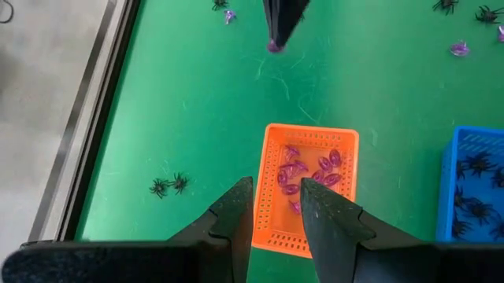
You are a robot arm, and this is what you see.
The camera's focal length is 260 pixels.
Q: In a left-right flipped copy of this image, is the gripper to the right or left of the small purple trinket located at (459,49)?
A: right
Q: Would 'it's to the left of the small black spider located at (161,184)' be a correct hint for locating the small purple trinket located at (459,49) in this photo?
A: no
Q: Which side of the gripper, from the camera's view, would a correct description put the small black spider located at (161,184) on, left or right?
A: left
